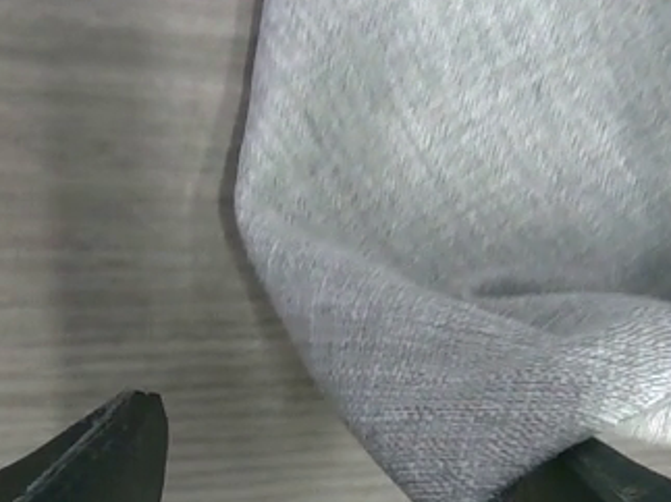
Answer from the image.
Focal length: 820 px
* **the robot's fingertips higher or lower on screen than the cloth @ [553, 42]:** Lower.
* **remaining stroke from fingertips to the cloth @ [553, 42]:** 77 mm.
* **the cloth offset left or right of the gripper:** Right 48 mm.
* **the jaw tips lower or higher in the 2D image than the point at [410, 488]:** Higher.
